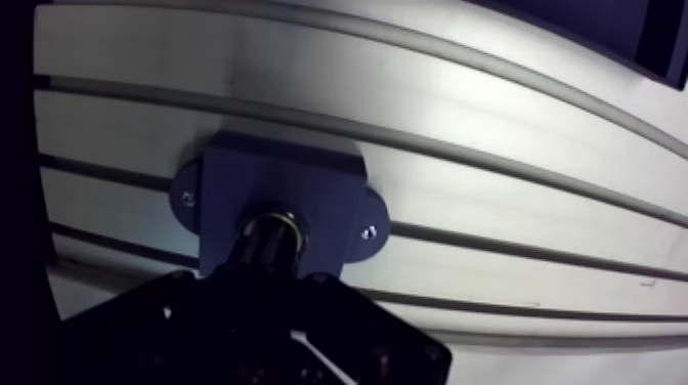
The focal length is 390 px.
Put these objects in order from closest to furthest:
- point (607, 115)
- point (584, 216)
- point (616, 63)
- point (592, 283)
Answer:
point (616, 63) → point (607, 115) → point (584, 216) → point (592, 283)

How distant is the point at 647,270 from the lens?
0.809 ft

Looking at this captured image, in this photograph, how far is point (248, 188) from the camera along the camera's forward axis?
177 millimetres

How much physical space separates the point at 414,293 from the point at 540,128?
12.5 cm

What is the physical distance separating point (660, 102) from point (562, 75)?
0.274 ft

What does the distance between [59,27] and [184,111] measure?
9.2cm

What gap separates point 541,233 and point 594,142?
0.066 metres

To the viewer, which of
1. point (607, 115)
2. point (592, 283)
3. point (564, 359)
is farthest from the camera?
point (564, 359)

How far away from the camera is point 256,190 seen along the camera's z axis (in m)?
0.178

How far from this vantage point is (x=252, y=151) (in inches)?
6.78

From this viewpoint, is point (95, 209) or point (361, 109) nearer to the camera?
point (361, 109)

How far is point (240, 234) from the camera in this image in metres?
0.177

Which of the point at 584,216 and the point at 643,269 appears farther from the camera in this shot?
the point at 643,269

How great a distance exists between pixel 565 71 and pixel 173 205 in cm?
22.1

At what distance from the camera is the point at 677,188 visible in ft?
0.678

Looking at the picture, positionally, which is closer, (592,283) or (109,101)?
(109,101)

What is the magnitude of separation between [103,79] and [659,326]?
491 mm

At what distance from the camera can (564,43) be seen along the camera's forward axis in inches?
6.57

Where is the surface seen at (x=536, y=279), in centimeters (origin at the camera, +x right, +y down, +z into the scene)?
(13.3, 5.1, 23.8)

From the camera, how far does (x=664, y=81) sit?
0.145 meters

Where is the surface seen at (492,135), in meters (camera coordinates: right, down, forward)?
(0.079, -0.035, 0.191)

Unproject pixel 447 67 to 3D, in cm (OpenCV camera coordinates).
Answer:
(5.2, -6.5, 17.5)

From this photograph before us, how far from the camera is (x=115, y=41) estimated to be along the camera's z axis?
16.3 centimetres
